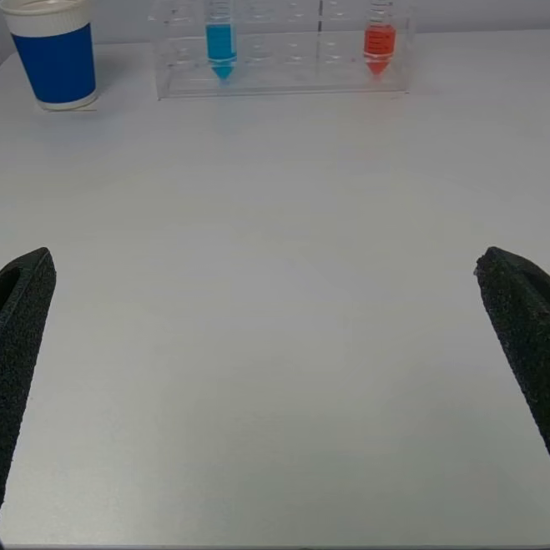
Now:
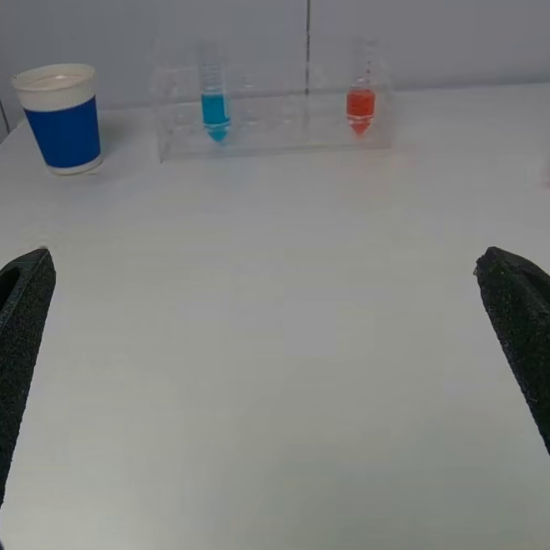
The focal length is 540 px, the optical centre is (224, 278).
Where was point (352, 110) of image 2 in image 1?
[370, 47]
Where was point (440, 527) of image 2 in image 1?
[462, 500]
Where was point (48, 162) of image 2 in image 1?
[38, 96]
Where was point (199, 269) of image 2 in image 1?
[200, 214]
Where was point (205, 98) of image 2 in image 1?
[211, 29]
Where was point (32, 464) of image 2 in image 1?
hidden
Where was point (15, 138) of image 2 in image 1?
[4, 71]
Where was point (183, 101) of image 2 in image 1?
[186, 34]
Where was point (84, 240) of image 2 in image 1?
[76, 181]
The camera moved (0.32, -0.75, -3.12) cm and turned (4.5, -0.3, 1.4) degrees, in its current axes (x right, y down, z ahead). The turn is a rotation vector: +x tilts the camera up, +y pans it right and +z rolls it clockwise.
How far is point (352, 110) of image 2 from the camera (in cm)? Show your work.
Match in image 1: (370, 47)
Lens distortion: small
Corrected for the turn = (370, 47) rotated by (-4.5, 0.3, -1.4) degrees = (364, 92)
Parallax in y = 92 − 110 = -18 px
Pixels from centre = 92 − 278 = -186 px
Depth = (focal length × move down − pixels from centre × move ahead) ÷ parallax = (540 × (-0.75) − (-186) × (-3.12)) ÷ (-18) = (-405 − 580.32) ÷ (-18) = -985.32 ÷ (-18) = 54.7 cm
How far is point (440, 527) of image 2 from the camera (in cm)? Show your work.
Match in image 1: (462, 500)
Lens distortion: small
Corrected for the turn = (462, 500) rotated by (-4.5, 0.3, -1.4) degrees = (480, 546)
Parallax in x = 480 − 440 = 40 px
Pixels from centre = 480 − 224 = 256 px
Depth = (focal length × move right − pixels from centre × move ahead) ÷ parallax = (540 × 0.32 − 256 × (-3.12)) ÷ 40 = (172.8 − (-798.72)) ÷ 40 = 971.52 ÷ 40 = 24.3 cm
